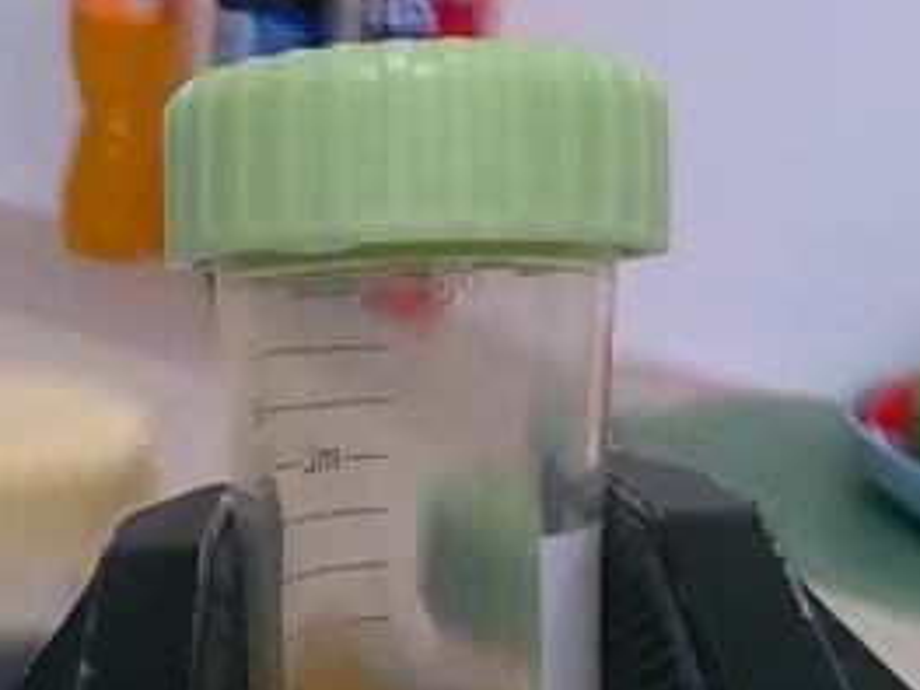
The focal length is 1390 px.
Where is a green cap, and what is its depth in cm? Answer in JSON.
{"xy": [439, 141], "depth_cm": 8.4}
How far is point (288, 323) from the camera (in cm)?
9.2
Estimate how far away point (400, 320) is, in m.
0.09
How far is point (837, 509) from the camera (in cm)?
51.0
